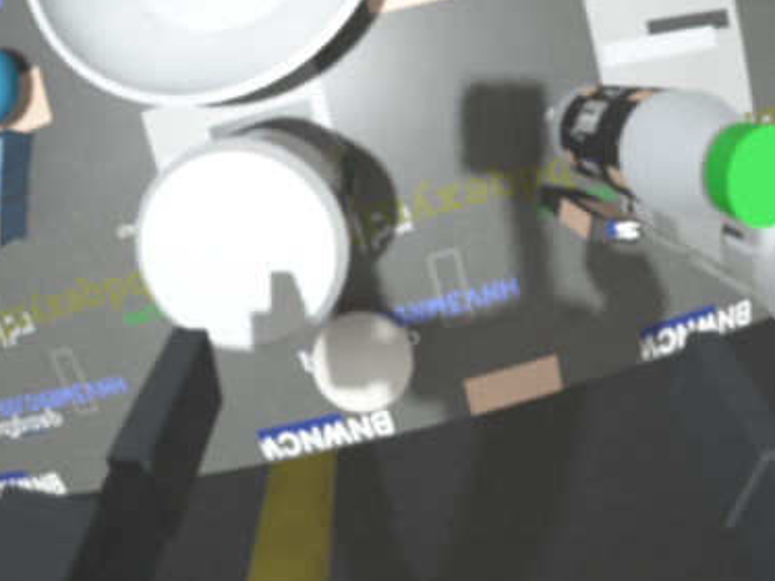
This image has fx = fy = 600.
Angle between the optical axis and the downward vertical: 20 deg
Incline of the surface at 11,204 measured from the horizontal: 90 deg
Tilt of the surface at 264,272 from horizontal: 0 deg
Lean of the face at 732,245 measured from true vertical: 0 deg
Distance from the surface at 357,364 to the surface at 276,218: 114 millimetres
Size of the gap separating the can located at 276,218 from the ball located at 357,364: 33 millimetres
